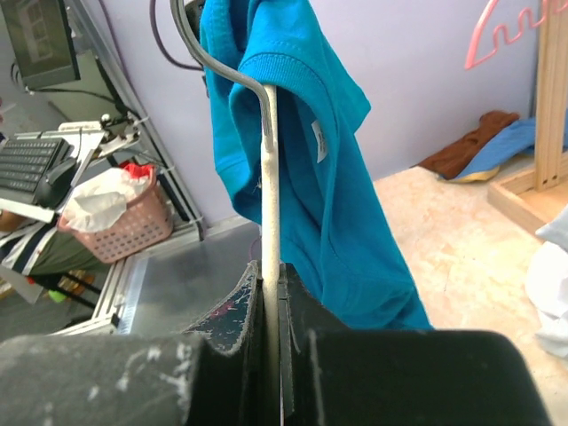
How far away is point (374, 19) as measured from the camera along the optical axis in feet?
2.58

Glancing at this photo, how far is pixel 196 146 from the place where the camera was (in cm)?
90.2

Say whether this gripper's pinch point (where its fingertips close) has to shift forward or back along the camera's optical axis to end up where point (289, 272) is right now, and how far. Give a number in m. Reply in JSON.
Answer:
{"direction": "back", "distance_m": 0.029}

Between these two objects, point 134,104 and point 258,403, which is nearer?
point 258,403

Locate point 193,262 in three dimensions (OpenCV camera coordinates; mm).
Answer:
(-244, 124, 934)

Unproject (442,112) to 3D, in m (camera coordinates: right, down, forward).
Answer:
(0.431, -0.282, 0.939)

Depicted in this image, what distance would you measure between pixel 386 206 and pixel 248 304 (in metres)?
0.83

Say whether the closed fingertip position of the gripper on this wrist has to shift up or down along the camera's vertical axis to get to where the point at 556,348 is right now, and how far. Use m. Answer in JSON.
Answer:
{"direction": "down", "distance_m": 0.166}

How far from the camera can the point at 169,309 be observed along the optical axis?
816 mm

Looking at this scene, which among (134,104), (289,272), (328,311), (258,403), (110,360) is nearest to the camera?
(110,360)

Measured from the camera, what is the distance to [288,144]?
171 millimetres

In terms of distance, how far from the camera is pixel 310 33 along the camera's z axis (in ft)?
0.51

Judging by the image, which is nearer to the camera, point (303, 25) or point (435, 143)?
point (303, 25)

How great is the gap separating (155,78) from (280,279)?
0.82 metres

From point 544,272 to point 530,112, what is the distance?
618 mm

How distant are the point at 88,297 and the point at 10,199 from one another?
145.6 centimetres

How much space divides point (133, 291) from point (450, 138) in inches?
38.22

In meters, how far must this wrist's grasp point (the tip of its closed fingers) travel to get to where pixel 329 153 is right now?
0.06

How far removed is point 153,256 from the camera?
1.02 meters

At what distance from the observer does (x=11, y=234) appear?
1.31 m

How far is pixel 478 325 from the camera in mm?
568

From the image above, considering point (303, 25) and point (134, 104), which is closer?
point (303, 25)

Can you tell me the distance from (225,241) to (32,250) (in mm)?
861

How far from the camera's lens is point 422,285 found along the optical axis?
66.3 cm

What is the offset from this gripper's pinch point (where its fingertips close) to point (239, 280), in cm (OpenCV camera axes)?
(-10.2, 13.1, 67.5)

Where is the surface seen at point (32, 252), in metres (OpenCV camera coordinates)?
(-0.952, 0.138, 1.301)

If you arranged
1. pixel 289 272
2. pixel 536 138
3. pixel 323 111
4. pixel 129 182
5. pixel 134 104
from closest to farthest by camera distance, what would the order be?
pixel 289 272, pixel 323 111, pixel 536 138, pixel 134 104, pixel 129 182
